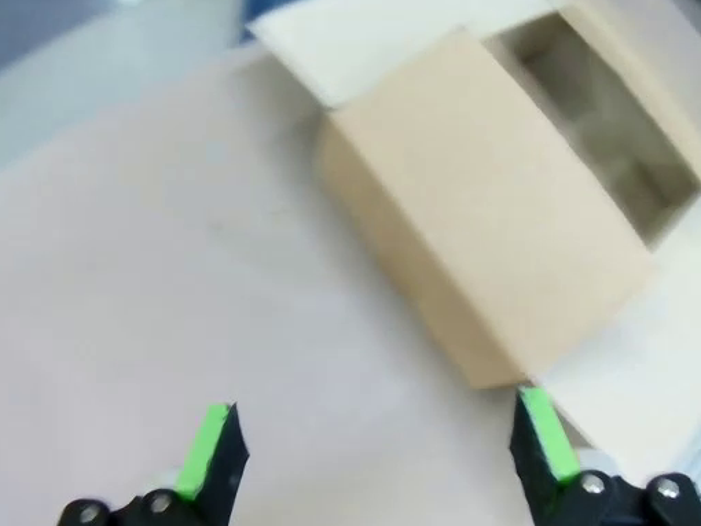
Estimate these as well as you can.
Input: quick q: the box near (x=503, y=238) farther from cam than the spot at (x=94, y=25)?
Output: No
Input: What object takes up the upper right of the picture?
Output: An open cardboard box
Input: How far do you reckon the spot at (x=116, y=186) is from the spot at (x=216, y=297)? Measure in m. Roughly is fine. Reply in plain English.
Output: Roughly 0.15 meters.
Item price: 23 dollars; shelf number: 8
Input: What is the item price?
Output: 23 dollars
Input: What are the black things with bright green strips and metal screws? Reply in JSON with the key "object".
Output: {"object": "gripper fingers"}
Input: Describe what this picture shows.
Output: A blurry view of an open cardboard box lying on a pale surface, with two black and green gripper fingers at the bottom edge.
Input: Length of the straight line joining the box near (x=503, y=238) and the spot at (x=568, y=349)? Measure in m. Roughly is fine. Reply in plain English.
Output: Roughly 0.09 meters in a straight line.
